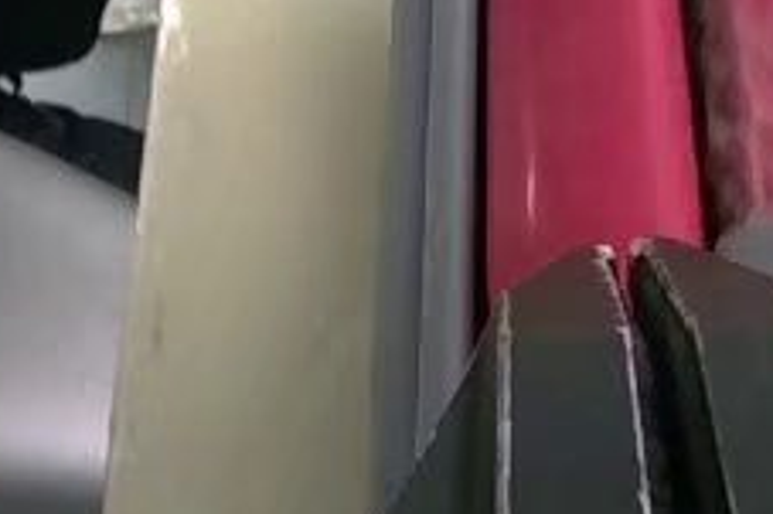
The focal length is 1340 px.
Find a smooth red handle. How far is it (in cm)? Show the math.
Pixel: (590, 76)
Endpoints: (485, 81), (689, 81)
Size in the image = 689 - 485 = 204 px
True size ≈ 2.1 cm
Depth = focal length * true size / size in the image = 1340 * 2.1 / 204 = 13.8 cm
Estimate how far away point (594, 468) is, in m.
0.07
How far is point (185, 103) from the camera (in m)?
0.16
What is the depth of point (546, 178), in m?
0.13
